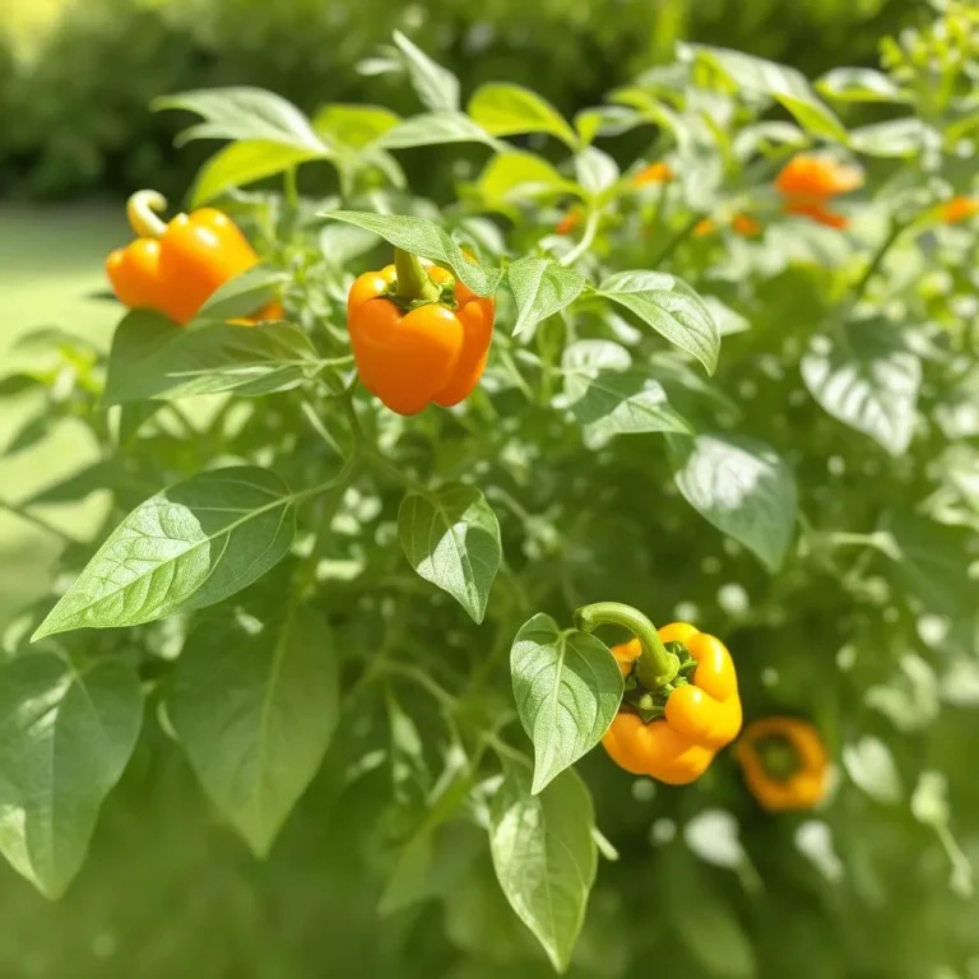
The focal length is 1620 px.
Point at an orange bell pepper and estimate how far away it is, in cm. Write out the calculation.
Pixel: (179, 259)
Opposite edges: (111, 254), (255, 264)
Size in the image = √((255 - 111)² + (264 - 254)²) = 144 px
Physical size ≈ 7.1 cm
Depth = focal length × physical size / size in the image = 1620 × 7.1 / 144 = 79.9 cm
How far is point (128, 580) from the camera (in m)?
0.654
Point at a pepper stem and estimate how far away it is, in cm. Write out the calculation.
Pixel: (643, 631)
Opposite edges: (592, 604), (674, 677)
Size in the image = √((674 - 592)² + (677 - 604)²) = 110 px
Physical size ≈ 4.6 cm
Depth = focal length × physical size / size in the image = 1620 × 4.6 / 110 = 67.7 cm
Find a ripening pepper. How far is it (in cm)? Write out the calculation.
Pixel: (672, 704)
Opposite edges: (634, 609), (695, 779)
Size in the image = √((695 - 634)² + (779 - 609)²) = 181 px
Physical size ≈ 7.6 cm
Depth = focal length × physical size / size in the image = 1620 × 7.6 / 181 = 68.0 cm
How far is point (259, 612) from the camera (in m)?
0.786
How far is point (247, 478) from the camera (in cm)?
71.4
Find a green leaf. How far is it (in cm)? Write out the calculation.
Pixel: (182, 550)
Opposite edges: (35, 634), (292, 493)
Size in the image = √((292 - 35)² + (634 - 493)²) = 293 px
Physical size ≈ 12.1 cm
Depth = focal length × physical size / size in the image = 1620 × 12.1 / 293 = 66.9 cm
